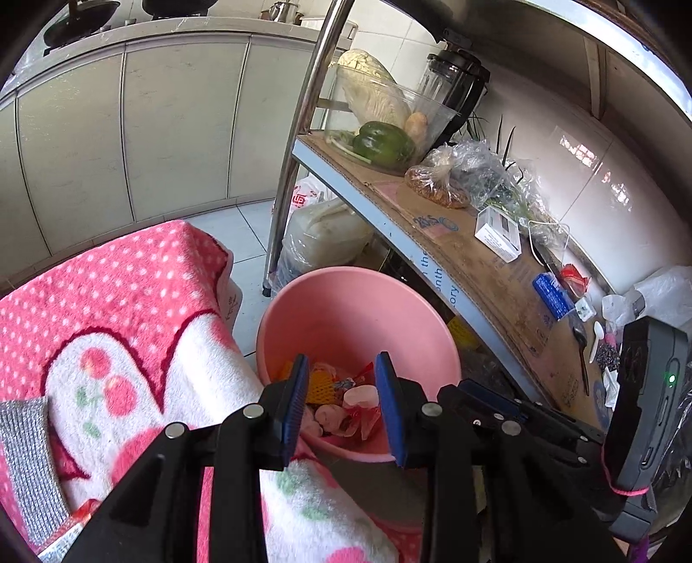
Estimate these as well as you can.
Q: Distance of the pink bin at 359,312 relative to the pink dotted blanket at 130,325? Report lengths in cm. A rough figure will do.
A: around 29 cm
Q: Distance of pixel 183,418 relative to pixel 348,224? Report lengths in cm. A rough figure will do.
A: around 50 cm
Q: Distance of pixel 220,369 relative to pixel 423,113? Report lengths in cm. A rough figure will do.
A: around 48 cm
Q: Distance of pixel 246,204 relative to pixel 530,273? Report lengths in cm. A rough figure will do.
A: around 108 cm
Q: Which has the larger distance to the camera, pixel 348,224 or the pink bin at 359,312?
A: pixel 348,224
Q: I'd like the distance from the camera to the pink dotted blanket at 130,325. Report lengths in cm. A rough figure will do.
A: around 16 cm
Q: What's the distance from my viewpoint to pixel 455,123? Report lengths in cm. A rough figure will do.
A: around 41 cm
